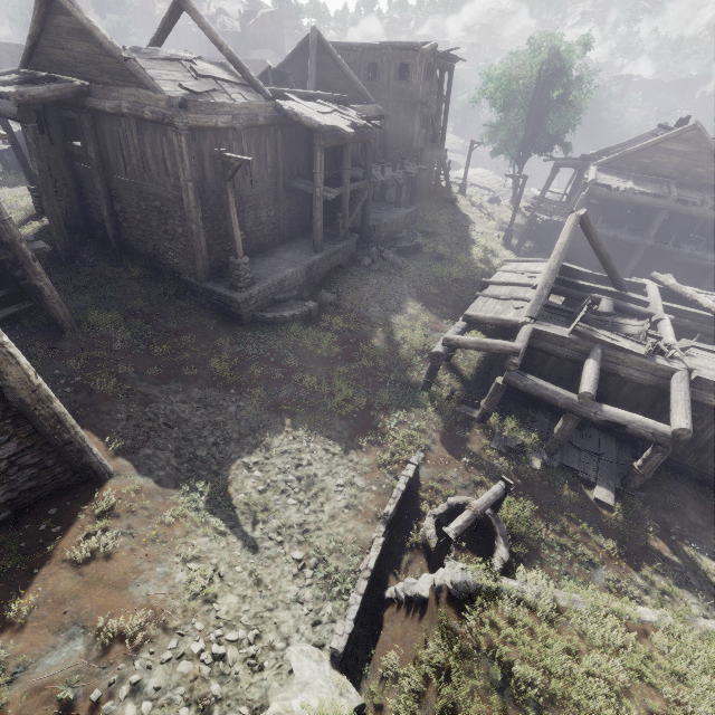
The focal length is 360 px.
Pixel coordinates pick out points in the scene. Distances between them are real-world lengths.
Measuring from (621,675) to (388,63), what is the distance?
30.7 m

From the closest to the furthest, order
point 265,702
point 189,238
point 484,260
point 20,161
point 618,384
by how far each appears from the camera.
point 265,702 < point 618,384 < point 189,238 < point 20,161 < point 484,260

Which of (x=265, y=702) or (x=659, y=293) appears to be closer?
(x=265, y=702)

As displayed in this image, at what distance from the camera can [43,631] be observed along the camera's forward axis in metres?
5.14

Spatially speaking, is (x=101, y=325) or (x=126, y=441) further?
(x=101, y=325)

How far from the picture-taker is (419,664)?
18.5 feet

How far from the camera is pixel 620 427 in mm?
10242

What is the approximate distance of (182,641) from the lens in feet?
18.1

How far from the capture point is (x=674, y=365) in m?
11.0

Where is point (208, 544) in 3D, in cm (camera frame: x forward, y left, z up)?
(761, 318, -399)

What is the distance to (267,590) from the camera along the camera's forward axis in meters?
7.25

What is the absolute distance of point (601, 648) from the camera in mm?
5035

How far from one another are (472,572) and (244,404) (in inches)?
319

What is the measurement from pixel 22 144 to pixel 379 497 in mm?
34488

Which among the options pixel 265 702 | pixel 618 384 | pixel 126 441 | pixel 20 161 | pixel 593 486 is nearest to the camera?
pixel 265 702

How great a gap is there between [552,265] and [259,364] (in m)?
11.6

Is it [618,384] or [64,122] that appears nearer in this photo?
[618,384]

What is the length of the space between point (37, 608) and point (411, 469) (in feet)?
25.4

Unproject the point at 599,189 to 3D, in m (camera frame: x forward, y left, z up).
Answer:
(22.73, -15.38, 10.69)

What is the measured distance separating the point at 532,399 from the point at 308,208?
14390 mm

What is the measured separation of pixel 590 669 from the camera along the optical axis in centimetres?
472

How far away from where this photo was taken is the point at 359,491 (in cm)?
991

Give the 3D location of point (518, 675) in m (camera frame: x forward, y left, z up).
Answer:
(4.57, -2.07, -4.07)
